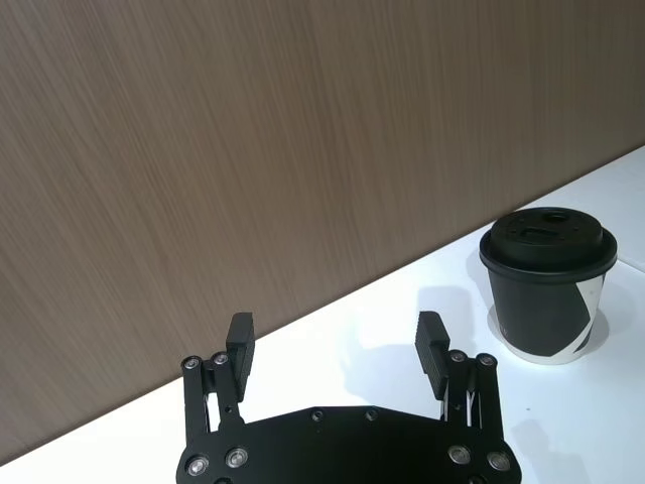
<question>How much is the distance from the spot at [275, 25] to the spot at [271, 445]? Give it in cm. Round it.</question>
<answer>around 34cm</answer>
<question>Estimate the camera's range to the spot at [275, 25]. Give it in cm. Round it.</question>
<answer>around 34cm</answer>
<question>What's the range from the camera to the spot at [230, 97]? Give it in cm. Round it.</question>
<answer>around 35cm</answer>
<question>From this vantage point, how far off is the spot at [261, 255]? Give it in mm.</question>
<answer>around 409mm</answer>
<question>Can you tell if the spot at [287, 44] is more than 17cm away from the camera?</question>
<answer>yes</answer>
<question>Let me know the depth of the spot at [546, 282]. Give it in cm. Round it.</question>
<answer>around 26cm</answer>
